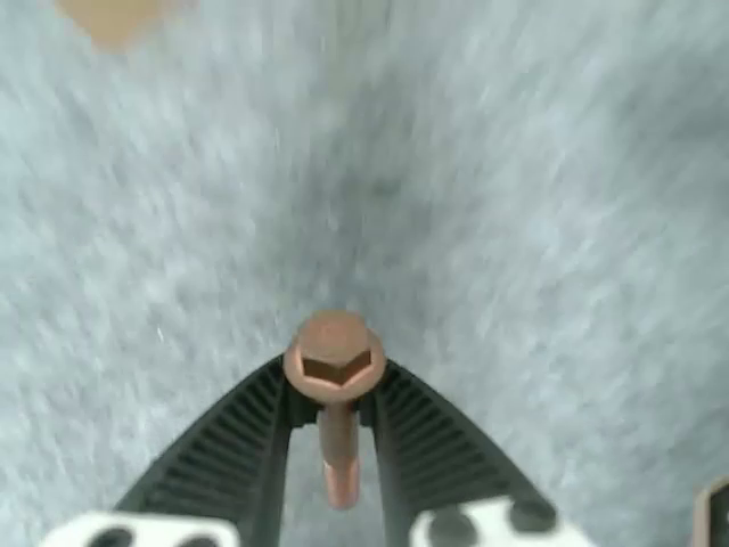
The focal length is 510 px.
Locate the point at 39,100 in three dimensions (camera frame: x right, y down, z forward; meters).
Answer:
(-0.124, -0.066, 0.198)

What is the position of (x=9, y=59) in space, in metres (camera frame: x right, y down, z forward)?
(-0.136, -0.082, 0.197)

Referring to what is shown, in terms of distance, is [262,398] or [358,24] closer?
[262,398]

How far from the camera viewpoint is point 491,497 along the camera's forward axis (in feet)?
0.259

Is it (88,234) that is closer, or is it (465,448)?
(465,448)

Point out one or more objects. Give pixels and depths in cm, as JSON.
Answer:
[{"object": "bolt", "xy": [333, 362], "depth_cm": 9.5}]

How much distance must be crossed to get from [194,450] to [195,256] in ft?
0.386

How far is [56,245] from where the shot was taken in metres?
0.196

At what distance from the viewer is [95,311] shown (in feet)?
0.643

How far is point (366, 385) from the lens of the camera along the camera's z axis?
97mm

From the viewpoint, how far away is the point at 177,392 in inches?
7.71

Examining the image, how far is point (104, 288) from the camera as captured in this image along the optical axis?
7.74 inches

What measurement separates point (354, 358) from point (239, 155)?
131 millimetres

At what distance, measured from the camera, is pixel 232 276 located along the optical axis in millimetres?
199

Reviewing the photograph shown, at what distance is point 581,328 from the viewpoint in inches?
8.11

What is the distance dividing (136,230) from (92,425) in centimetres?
7.5

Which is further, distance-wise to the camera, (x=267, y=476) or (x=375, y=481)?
(x=375, y=481)

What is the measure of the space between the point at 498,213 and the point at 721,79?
0.359 ft
